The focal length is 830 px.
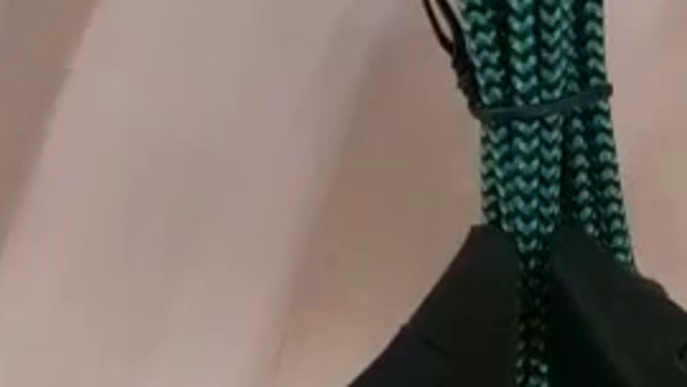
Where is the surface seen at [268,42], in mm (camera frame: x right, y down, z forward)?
(-12, -26, 144)

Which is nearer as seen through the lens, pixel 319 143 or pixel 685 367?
pixel 685 367

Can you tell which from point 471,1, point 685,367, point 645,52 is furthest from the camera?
point 645,52

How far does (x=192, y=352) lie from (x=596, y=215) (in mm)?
79

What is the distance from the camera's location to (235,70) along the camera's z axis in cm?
14.5

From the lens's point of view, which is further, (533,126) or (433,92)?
(433,92)

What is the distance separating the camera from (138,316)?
0.499 feet

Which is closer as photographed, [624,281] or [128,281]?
[624,281]

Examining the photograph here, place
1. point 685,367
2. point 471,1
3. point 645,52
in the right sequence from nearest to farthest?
point 685,367
point 471,1
point 645,52

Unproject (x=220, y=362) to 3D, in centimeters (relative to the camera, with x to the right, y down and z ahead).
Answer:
(-2.1, 3.0, 15.3)

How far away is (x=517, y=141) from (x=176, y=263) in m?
0.07

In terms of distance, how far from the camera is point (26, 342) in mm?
153

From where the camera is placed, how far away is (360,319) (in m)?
0.15

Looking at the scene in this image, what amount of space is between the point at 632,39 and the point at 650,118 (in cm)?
1.5

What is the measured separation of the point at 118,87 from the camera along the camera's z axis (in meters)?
0.15

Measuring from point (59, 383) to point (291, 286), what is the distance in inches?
1.71

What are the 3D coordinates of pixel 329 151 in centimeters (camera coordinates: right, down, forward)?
(-0.2, -0.8, 14.6)

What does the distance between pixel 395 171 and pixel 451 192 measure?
0.01 meters

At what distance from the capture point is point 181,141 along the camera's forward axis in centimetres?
14.7

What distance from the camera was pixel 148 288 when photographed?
0.496 feet

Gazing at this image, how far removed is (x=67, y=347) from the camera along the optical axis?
0.503 feet

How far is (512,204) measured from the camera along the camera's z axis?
0.10 metres

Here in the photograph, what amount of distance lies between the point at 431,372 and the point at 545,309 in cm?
2.9
